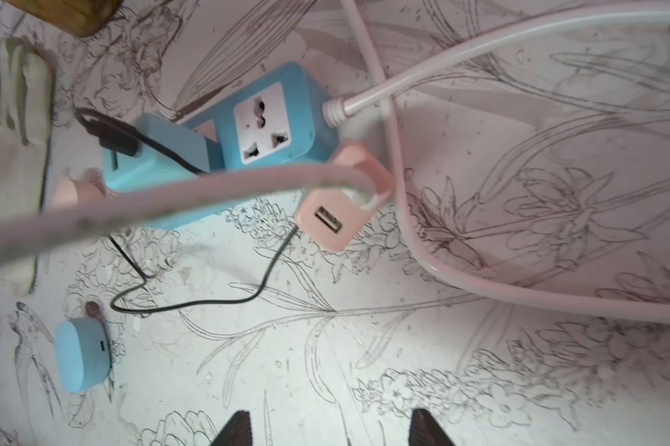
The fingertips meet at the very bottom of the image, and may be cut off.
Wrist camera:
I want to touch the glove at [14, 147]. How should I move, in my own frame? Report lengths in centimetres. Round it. 35 centimeters left, 4 centimeters up, 28 centimeters forward
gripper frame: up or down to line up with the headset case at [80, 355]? down
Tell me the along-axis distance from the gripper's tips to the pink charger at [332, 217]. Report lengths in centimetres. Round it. around 6 centimeters
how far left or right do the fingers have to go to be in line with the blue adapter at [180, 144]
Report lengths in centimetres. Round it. 8 centimeters left
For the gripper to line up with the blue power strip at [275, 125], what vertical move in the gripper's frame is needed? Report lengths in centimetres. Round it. 7 centimeters up
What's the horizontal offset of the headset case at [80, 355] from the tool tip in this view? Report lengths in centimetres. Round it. 21 centimeters left
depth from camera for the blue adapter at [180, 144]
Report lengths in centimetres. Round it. around 15 centimeters
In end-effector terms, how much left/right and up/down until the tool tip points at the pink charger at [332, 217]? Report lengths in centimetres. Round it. 0 centimeters right, 4 centimeters up
